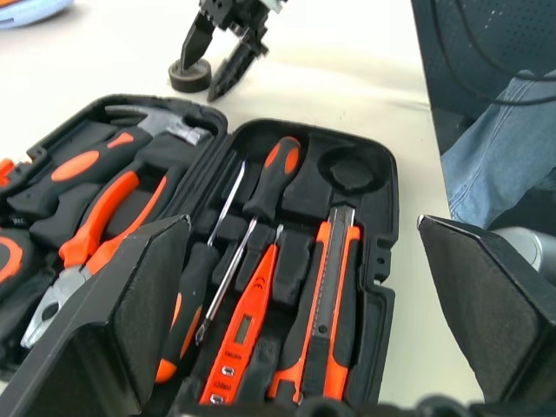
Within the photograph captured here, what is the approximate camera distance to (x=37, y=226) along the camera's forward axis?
235mm

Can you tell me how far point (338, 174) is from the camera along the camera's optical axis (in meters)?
0.276

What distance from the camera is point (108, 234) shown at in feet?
0.774

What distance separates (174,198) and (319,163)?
0.116 meters

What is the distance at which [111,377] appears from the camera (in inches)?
2.46

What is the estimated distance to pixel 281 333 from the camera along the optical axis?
0.201 metres

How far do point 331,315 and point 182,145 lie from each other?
18.4 centimetres

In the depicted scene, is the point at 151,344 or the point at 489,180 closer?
the point at 151,344

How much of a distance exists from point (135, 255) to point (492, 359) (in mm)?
76

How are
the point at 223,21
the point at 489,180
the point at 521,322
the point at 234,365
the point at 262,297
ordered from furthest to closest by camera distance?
the point at 489,180 → the point at 223,21 → the point at 262,297 → the point at 234,365 → the point at 521,322

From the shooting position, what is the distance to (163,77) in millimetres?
391

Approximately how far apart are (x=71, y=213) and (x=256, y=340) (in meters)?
0.158

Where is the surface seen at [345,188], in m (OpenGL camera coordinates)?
(0.053, 0.017, -0.268)

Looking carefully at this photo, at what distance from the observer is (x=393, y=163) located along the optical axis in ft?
0.890

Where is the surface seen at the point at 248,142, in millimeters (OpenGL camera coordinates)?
(-25, 59, -300)

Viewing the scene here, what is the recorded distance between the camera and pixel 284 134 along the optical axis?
12.14 inches

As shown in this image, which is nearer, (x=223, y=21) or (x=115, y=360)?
(x=115, y=360)

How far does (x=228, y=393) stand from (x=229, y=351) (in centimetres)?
2.1

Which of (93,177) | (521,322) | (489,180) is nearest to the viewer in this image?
(521,322)

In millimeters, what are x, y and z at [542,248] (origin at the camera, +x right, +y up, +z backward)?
(307, -44, -392)

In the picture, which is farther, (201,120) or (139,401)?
(201,120)

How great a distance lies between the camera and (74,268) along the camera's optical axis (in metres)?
0.212

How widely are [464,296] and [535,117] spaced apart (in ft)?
2.469
